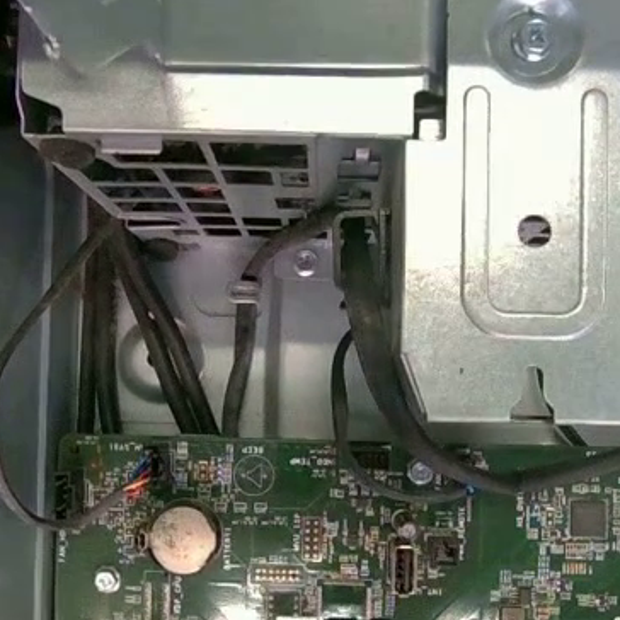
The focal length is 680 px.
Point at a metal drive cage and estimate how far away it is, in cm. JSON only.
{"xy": [527, 225], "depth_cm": 12.5}
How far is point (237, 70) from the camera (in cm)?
12.7
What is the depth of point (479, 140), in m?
0.125
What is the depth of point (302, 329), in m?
0.220
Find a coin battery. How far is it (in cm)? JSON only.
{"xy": [186, 535], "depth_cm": 19.9}
